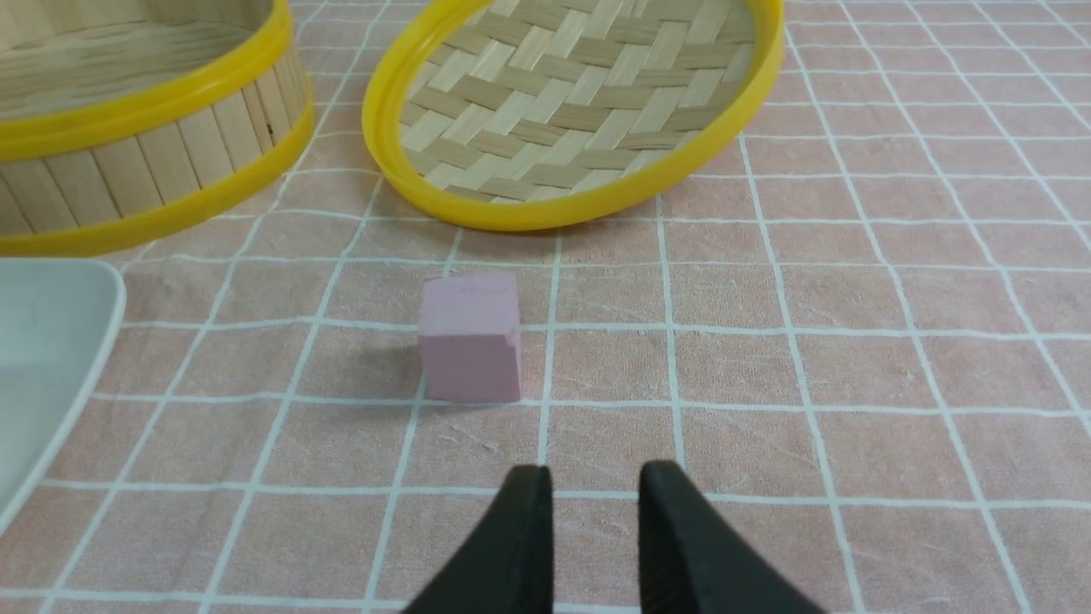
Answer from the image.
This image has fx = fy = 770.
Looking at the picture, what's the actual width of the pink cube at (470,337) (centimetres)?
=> It's about 3.5 cm across.
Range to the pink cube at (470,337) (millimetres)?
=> 269 mm from the camera.
